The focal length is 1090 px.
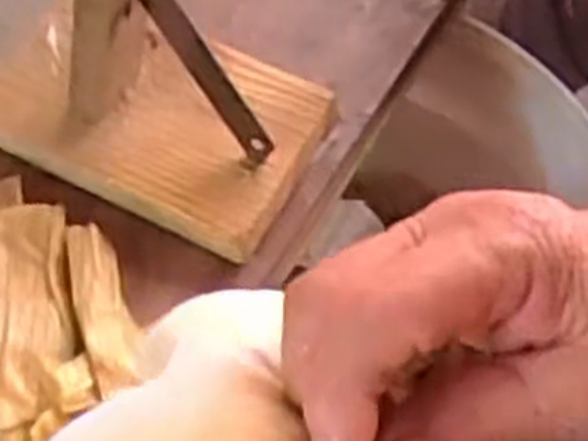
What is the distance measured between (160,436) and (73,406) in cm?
14.8

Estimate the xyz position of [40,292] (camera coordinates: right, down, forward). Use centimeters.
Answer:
(-10.2, 2.9, 43.1)

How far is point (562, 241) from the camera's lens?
0.267 meters

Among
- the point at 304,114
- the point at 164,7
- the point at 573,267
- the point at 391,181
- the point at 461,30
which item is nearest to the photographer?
the point at 573,267

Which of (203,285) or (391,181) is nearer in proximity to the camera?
(203,285)

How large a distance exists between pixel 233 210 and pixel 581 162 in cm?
19.6

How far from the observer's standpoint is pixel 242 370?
0.927 ft

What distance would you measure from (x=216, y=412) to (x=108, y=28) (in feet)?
0.638

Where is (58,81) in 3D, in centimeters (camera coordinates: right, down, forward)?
(-10.5, -6.2, 47.7)

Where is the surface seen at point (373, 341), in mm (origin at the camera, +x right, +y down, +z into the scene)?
(18, 27, 248)

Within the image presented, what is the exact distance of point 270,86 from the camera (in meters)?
0.473

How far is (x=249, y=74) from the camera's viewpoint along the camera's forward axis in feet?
1.555

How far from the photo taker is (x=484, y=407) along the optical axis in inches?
10.63

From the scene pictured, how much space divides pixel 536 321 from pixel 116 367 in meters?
0.194

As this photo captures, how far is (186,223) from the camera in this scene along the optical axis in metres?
0.444

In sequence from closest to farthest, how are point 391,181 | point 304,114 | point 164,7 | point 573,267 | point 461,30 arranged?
1. point 573,267
2. point 164,7
3. point 304,114
4. point 461,30
5. point 391,181

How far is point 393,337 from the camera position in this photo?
0.811 feet

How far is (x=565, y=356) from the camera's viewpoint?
27.1 centimetres

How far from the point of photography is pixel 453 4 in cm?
53.5

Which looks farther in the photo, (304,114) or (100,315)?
(304,114)

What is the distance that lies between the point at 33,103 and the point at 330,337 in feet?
0.850

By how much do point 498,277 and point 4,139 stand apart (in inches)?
10.96

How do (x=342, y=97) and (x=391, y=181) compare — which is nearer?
(x=342, y=97)
